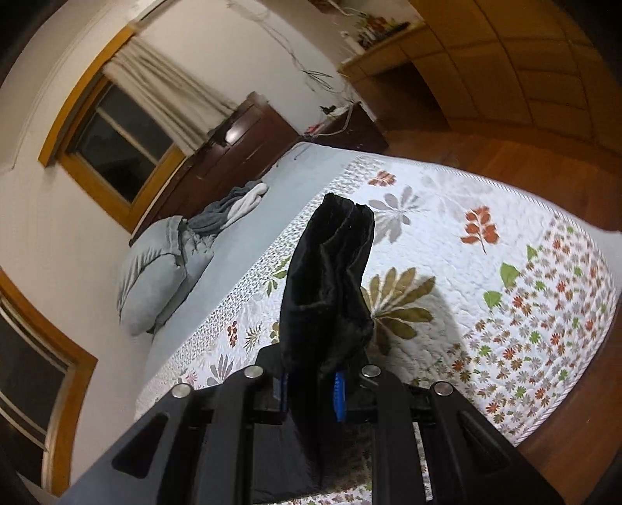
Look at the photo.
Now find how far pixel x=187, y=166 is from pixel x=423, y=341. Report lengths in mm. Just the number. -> 2066
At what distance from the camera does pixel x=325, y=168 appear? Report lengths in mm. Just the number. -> 953
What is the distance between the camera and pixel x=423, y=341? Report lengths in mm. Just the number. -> 258
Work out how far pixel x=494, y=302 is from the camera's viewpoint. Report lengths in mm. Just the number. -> 215
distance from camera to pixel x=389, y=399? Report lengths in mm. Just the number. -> 63
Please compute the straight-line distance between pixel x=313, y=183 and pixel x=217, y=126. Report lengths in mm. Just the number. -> 1205
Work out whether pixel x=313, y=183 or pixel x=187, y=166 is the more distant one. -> pixel x=187, y=166
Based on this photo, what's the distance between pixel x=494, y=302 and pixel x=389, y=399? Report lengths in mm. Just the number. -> 244
